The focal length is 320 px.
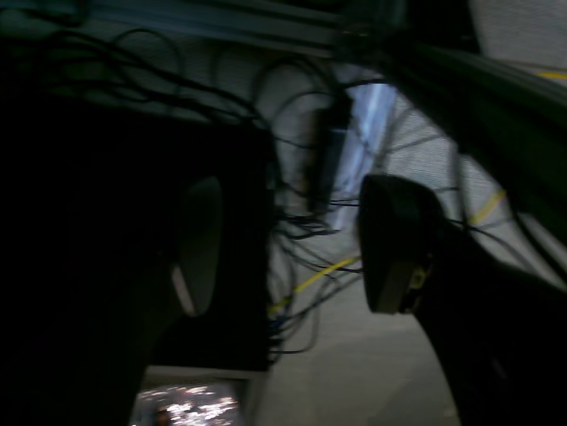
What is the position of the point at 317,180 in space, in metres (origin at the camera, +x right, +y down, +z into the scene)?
(0.072, -0.069, 0.672)

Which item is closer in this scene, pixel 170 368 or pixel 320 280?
pixel 170 368

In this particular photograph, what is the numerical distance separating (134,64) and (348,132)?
1.341ft

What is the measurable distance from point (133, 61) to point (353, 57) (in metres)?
0.385

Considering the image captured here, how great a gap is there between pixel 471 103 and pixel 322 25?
0.336 m

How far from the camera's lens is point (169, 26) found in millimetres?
518

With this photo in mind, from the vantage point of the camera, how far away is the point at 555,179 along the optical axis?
0.177 metres

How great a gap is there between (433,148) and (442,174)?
65 millimetres

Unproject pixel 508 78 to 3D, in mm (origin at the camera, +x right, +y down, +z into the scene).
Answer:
(168, -100, 231)

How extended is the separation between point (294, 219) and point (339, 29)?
1.280 ft

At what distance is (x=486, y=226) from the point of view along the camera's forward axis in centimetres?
73.0

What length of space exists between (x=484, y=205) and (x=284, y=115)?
496 mm

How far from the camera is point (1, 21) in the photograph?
0.545 metres

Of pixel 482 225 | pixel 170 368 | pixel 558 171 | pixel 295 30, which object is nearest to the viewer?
pixel 558 171

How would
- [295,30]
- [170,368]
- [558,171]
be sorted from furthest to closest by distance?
[295,30]
[170,368]
[558,171]

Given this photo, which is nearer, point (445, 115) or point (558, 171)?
point (558, 171)

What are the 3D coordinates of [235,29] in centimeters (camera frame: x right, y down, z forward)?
(-7.4, -28.5, 50.4)

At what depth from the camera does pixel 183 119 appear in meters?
0.624

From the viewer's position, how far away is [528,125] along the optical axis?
0.197 metres

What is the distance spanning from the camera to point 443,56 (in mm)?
302

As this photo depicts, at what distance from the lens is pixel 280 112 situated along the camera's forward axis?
624 mm

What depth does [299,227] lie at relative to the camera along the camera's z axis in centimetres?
74.9
